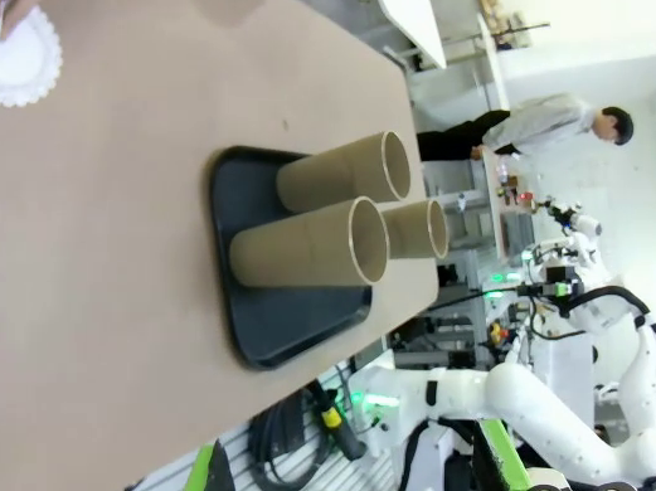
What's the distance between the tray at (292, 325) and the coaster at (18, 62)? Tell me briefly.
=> The segment joining the tray at (292, 325) and the coaster at (18, 62) has a length of 44cm.
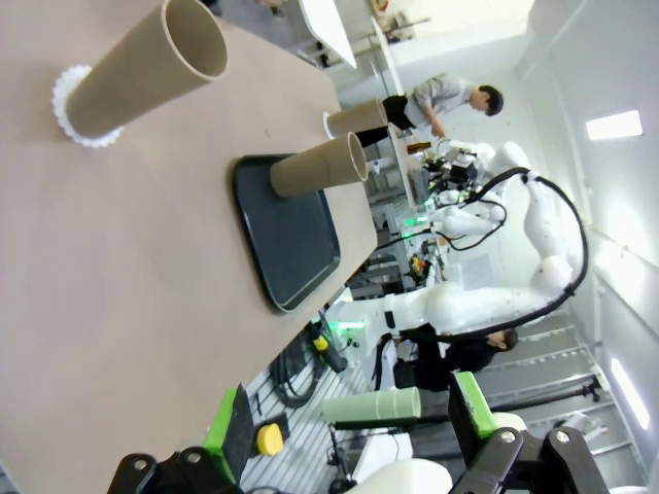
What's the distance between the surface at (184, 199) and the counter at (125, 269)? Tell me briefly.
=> The segment joining the surface at (184, 199) and the counter at (125, 269) has a length of 14cm.
